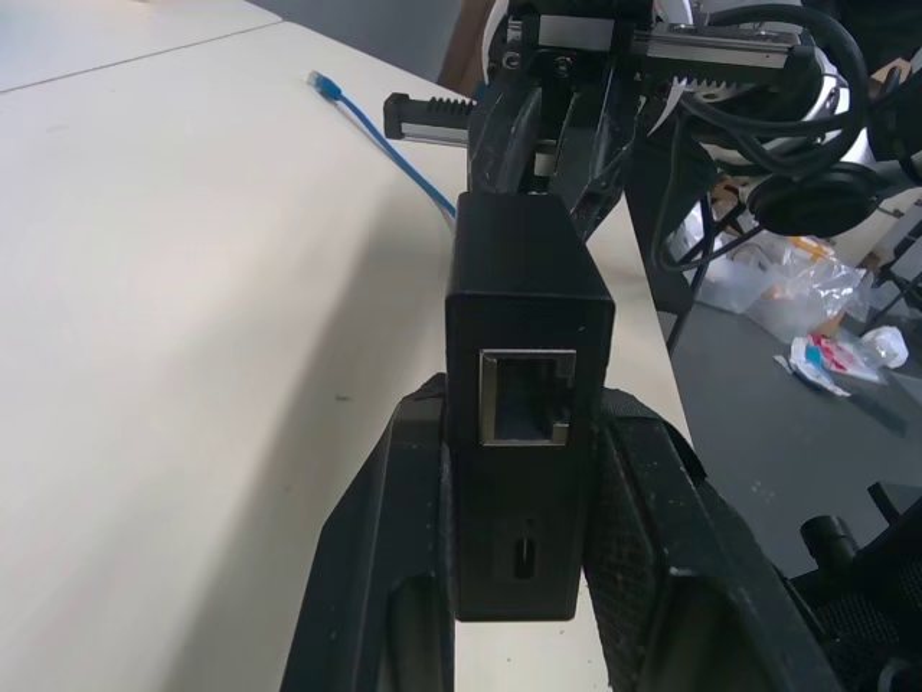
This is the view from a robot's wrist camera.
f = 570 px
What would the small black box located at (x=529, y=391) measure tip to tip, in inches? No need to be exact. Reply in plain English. Judging from the image, the small black box located at (x=529, y=391) is about 3 inches long.
